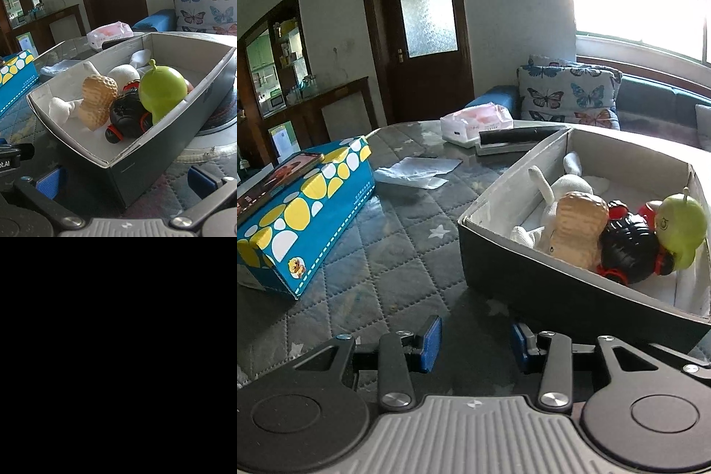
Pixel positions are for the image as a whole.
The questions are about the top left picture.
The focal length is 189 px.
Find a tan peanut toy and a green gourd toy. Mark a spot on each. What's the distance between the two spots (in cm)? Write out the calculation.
Tan peanut toy: at (96, 101), depth ≈ 22.3 cm
Green gourd toy: at (161, 90), depth ≈ 16.6 cm
Difference across the image ≈ 6.7 cm
Depth difference = 22.3 - 16.6 = 5.7 cm
Distance = √(difference across the image² + depth difference²) = √(6.7² + 5.7²) = 8.8 cm
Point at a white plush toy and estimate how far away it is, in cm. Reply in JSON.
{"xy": [124, 73], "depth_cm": 27.5}
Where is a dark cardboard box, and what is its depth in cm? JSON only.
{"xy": [212, 98], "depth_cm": 21.1}
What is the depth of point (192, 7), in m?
1.294
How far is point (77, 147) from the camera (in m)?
0.141
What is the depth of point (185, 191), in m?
0.167
